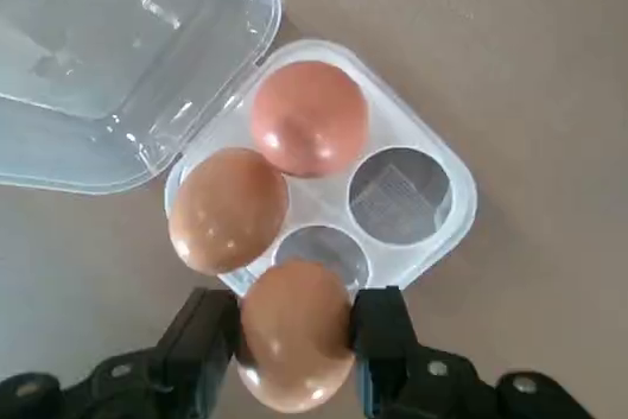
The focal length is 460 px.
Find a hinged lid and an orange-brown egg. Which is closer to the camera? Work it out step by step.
Hinged lid: pixel (74, 49), depth ≈ 16.0 cm
Orange-brown egg: pixel (293, 329), depth ≈ 12.5 cm
Depths: 12.5 < 16.0
Closer to the camera: orange-brown egg
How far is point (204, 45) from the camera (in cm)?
17.4
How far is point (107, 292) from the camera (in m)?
0.241
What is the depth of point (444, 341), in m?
0.229
